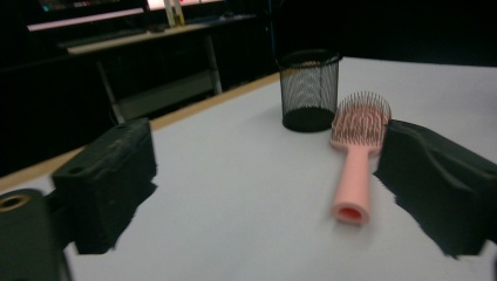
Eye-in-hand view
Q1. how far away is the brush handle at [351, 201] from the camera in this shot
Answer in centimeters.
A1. About 20.6 cm from the camera.

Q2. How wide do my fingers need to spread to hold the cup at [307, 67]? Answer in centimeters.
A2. Looks like 7.6 cm.

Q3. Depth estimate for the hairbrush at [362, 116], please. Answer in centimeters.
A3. That's 34.2 cm.

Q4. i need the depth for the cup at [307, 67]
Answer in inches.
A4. About 12.6 in.

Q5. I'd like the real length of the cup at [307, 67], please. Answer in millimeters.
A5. Roughly 125 mm.

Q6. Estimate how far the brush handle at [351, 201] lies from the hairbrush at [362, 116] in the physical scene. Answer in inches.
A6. It's about 6.9 in.

